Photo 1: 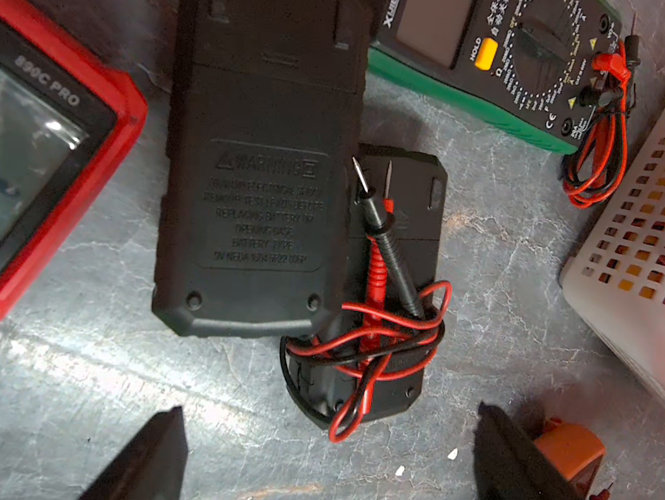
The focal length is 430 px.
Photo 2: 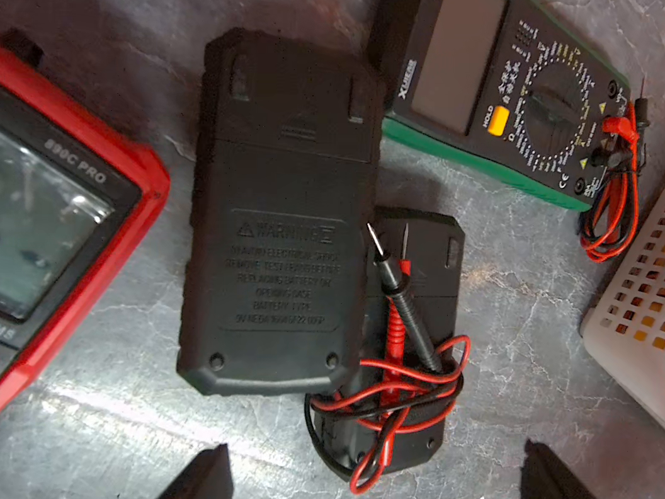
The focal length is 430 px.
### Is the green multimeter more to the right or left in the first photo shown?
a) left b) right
b

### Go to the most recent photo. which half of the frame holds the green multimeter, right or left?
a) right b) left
a

